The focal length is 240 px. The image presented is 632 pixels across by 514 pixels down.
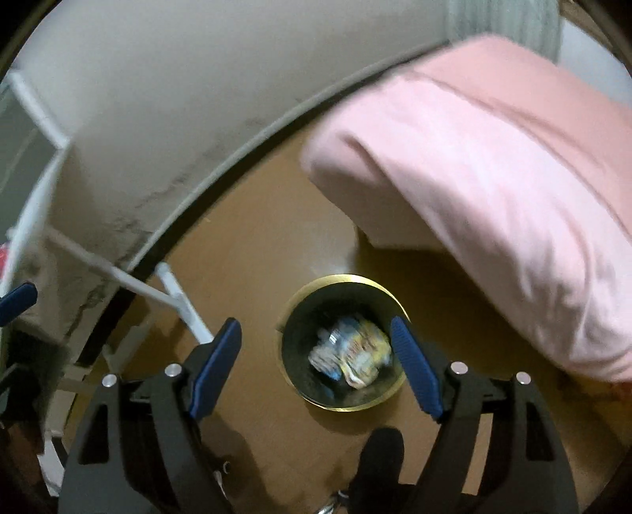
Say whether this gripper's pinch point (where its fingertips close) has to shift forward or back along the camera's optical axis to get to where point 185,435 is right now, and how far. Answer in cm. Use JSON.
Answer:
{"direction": "back", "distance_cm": 8.6}

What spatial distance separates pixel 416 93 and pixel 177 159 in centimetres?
76.5

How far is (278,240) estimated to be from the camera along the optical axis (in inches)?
30.97

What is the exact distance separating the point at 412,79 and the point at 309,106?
26.27 inches

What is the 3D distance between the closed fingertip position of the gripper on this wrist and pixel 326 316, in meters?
0.443

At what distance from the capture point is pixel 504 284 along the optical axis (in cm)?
26.0

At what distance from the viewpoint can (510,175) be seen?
26.3 centimetres

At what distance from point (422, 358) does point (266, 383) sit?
2.065 ft

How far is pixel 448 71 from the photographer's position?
1.427 feet

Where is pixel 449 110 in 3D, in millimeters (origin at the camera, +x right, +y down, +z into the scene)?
(257, -290, 357)

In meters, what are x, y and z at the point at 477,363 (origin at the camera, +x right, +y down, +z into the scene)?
(0.431, 0.282, 0.504)

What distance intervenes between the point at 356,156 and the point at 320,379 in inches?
18.69

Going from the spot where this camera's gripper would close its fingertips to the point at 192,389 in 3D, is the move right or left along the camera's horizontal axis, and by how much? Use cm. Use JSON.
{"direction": "left", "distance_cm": 4.2}

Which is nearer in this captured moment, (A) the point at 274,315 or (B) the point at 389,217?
(B) the point at 389,217

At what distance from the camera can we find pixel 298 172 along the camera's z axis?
90.8cm

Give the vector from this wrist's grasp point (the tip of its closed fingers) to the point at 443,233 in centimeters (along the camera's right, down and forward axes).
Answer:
(16.2, -6.9, 15.4)

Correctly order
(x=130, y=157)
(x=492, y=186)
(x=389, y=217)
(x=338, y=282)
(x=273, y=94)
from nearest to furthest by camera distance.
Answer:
(x=492, y=186)
(x=389, y=217)
(x=338, y=282)
(x=130, y=157)
(x=273, y=94)

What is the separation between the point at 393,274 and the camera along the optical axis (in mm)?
662

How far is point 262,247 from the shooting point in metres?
0.786

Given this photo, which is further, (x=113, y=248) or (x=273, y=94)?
(x=273, y=94)

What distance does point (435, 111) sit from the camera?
1.168 feet

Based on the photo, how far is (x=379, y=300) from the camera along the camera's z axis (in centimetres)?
45.3

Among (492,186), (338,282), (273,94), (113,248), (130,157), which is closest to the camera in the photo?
(492,186)

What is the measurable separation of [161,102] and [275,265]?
0.661 meters

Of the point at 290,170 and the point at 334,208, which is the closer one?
the point at 334,208

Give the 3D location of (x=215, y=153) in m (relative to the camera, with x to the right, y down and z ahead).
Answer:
(-0.391, -0.401, 0.801)

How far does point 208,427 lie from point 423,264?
2.693 ft
